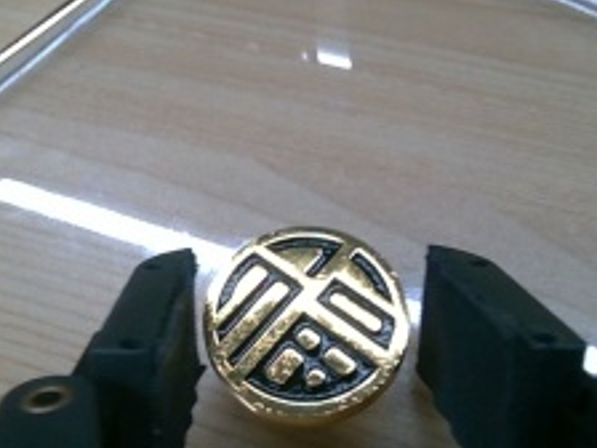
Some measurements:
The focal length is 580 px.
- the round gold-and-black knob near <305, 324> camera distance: 8.3 centimeters
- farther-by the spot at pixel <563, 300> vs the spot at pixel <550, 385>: 5.5 centimeters
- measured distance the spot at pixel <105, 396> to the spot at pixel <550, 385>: 5.1 centimeters
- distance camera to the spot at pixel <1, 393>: 11.7 centimeters
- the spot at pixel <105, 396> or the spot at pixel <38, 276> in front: the spot at pixel <105, 396>
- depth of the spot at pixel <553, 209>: 13.4 centimeters
